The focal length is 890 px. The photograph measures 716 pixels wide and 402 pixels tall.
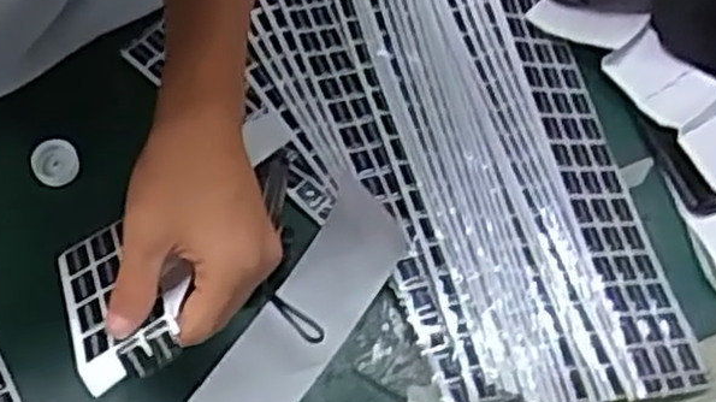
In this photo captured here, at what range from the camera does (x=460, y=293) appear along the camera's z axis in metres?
0.595

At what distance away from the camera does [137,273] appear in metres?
0.423

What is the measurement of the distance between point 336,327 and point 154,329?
185 millimetres

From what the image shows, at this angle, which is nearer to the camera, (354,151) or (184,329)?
(184,329)

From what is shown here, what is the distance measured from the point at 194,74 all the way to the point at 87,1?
0.169 metres

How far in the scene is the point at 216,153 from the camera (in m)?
0.426

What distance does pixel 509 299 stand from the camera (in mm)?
597

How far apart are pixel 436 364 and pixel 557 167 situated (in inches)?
6.49

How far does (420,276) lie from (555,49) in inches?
8.32

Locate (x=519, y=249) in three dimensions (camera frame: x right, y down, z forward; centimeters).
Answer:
(10.5, 3.4, 61.5)

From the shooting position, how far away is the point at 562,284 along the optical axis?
608mm

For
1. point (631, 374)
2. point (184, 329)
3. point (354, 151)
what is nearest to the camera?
point (184, 329)

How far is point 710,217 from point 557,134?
117mm

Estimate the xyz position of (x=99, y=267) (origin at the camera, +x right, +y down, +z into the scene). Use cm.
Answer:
(-14.3, 3.7, 47.3)

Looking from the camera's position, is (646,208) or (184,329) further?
(646,208)

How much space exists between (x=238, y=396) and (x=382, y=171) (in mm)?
187

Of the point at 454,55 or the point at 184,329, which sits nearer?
the point at 184,329

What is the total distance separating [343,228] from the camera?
2.017ft

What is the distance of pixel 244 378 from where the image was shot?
1.869 ft

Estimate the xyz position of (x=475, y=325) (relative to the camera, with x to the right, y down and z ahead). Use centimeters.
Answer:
(7.4, 8.2, 58.6)

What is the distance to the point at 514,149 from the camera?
646 mm

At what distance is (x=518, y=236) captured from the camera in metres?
0.617

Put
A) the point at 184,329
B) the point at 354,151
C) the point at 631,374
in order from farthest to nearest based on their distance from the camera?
the point at 354,151
the point at 631,374
the point at 184,329
